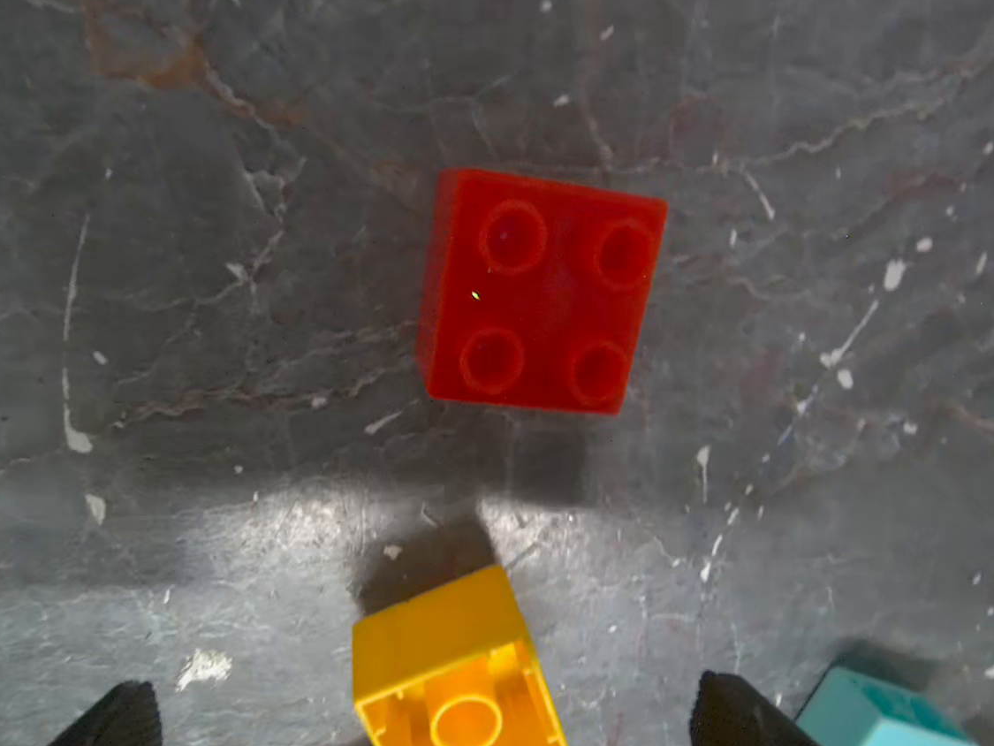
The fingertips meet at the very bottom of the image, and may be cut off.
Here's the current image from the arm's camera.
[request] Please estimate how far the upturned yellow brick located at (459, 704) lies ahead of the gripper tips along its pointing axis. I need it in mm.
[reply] ~10 millimetres
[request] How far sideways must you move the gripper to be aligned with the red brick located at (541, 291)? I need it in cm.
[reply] right by 1.6 centimetres
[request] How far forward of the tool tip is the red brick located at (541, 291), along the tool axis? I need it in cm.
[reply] ~1.8 centimetres
